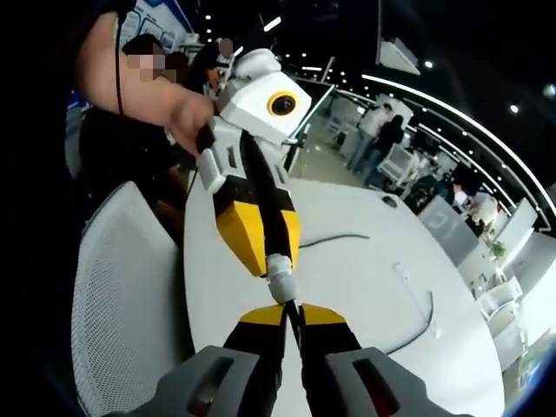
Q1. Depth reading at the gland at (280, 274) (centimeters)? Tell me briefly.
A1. The depth at the gland at (280, 274) is 11.3 cm.

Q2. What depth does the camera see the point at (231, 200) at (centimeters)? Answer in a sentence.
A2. Looking through the camera, the point at (231, 200) is about 10.8 cm away.

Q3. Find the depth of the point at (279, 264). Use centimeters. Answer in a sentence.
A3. Along the camera's viewing axis, the point at (279, 264) is 11.5 cm out.

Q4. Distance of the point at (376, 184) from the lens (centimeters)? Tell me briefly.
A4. The point at (376, 184) sits 292.2 cm from the camera.

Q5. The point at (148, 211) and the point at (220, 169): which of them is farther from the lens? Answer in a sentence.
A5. Between the point at (148, 211) and the point at (220, 169), the greater distance from the camera belongs to the point at (148, 211).

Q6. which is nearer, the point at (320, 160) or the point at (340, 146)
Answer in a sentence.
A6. Measured from the camera, the closer of the point at (320, 160) and the point at (340, 146) is the point at (320, 160).

